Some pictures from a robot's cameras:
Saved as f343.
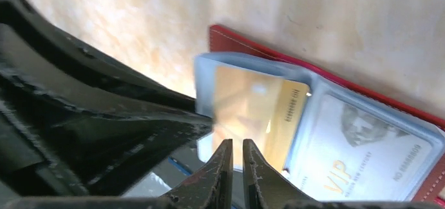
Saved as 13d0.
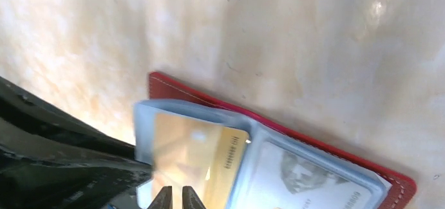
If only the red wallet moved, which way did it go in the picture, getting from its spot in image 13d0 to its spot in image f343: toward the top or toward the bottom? toward the top
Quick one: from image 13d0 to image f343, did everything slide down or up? up
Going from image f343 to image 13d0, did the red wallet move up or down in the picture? down
